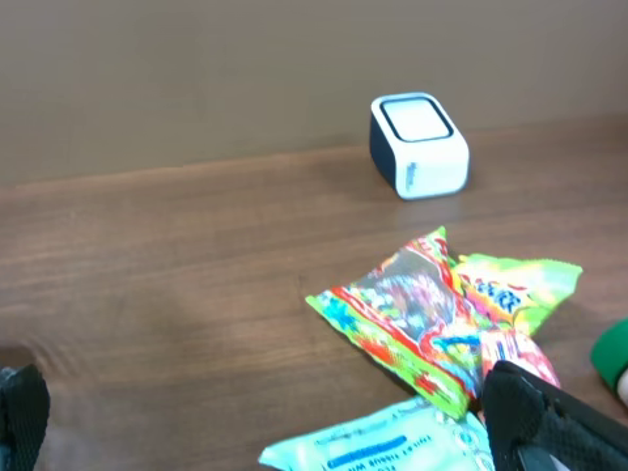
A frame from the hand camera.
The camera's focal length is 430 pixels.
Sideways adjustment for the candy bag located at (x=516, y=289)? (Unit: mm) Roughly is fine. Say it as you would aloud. Right by one hundred eighty-nine millimetres
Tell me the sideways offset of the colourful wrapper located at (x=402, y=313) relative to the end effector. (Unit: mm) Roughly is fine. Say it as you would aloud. Right by one hundred three millimetres
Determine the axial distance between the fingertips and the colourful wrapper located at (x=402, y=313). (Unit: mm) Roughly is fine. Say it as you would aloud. One hundred ninety-four millimetres
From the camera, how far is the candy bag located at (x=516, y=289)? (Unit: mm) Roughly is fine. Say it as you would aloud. Three hundred twenty millimetres
